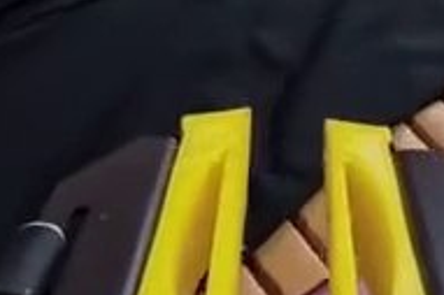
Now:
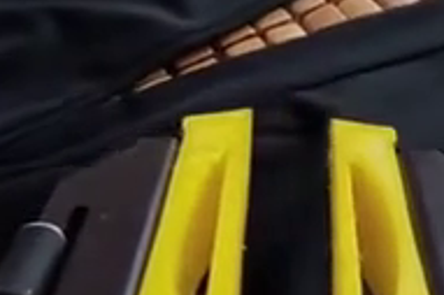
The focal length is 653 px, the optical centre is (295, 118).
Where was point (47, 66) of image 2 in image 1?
out of view
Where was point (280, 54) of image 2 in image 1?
out of view
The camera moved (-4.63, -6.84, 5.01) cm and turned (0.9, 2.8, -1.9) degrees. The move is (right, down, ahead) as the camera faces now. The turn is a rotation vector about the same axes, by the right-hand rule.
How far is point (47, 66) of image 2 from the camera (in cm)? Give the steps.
Same point in image 1: out of view, so can't triangulate
Estimated depth ≈ 29.0 cm
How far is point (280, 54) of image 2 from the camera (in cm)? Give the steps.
Same point in image 1: out of view, so can't triangulate
Estimated depth ≈ 31.7 cm
